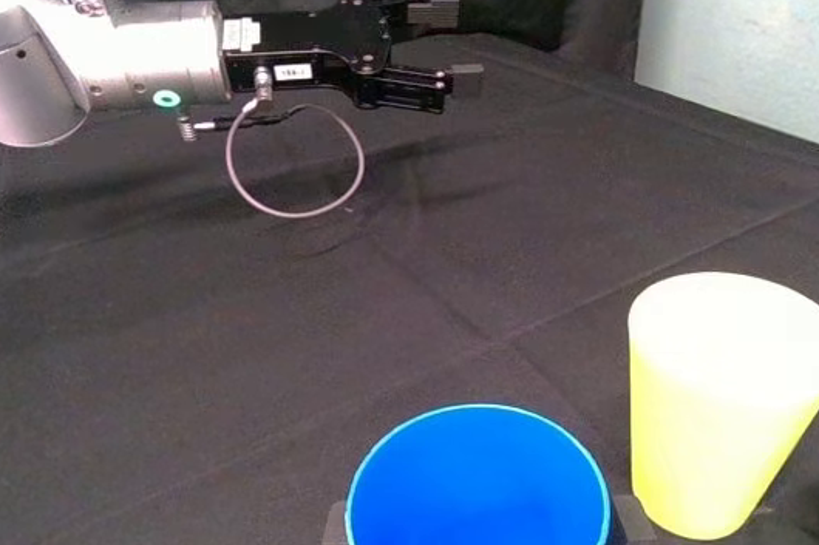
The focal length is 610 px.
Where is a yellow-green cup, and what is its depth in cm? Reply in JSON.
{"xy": [720, 451], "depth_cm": 18.2}
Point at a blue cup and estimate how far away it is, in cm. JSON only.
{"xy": [479, 514], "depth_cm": 18.7}
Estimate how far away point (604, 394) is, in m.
0.285
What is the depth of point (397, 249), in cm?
40.2
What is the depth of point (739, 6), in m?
0.790
